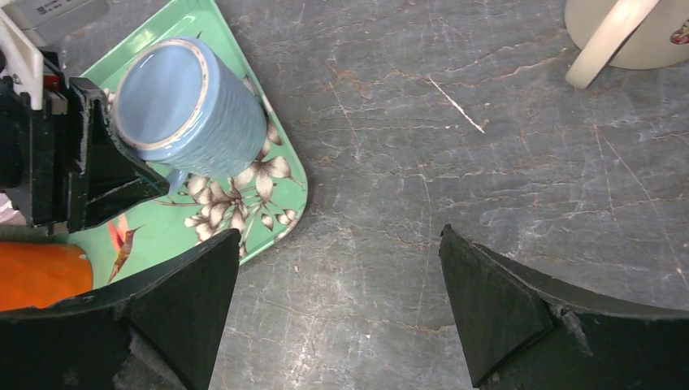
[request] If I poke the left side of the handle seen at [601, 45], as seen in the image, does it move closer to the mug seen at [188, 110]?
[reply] No
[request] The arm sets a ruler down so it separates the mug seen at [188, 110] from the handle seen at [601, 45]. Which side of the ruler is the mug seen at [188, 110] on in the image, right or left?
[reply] Left
